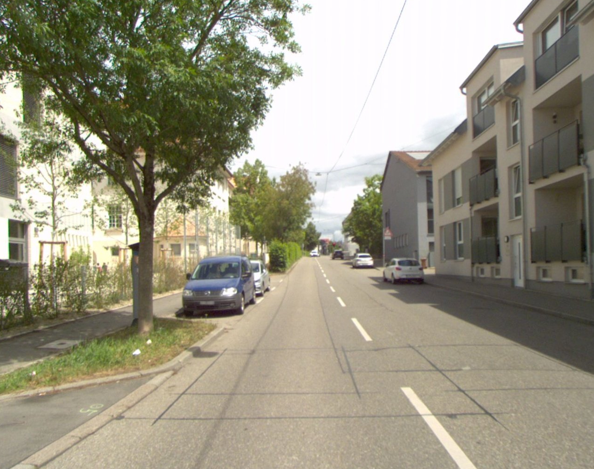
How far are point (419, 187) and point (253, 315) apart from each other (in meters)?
30.2

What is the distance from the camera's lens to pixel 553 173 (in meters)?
13.6

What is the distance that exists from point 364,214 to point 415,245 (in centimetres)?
2674

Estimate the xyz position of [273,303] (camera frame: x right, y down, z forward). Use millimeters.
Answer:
(-843, 2647, 15831)

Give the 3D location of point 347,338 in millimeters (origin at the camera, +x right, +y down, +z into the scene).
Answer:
(1078, 2204, 8769)

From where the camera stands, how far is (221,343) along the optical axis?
8680mm

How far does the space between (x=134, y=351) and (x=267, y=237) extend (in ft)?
112

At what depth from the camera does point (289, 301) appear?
1681 centimetres

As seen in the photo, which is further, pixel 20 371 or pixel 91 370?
pixel 20 371

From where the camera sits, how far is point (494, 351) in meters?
7.24

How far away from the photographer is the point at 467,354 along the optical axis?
23.1 feet

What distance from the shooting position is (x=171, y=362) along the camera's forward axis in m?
6.76

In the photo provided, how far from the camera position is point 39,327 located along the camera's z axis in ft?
32.1

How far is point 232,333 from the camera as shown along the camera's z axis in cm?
986

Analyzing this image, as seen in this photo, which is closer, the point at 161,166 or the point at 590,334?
the point at 590,334

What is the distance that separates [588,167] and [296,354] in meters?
10.5

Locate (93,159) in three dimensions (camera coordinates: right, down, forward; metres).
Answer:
(-4.12, -1.51, 8.88)

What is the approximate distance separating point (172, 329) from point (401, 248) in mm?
40318

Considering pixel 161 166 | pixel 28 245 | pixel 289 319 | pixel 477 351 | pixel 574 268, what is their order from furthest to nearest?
pixel 28 245 → pixel 574 268 → pixel 289 319 → pixel 161 166 → pixel 477 351

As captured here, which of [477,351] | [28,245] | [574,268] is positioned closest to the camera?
[477,351]

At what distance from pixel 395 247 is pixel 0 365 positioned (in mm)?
47034

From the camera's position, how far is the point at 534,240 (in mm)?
14954

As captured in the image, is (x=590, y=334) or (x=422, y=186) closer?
(x=590, y=334)
